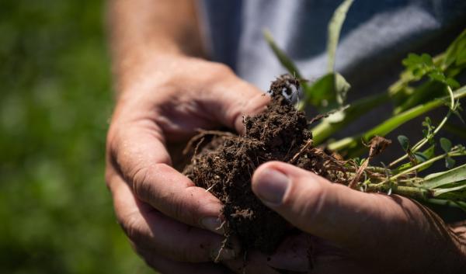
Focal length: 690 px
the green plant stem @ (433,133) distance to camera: 375 mm
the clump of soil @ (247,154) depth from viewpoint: 371 mm
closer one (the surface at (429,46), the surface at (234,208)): the surface at (234,208)
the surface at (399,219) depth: 343 mm
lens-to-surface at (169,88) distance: 481 mm
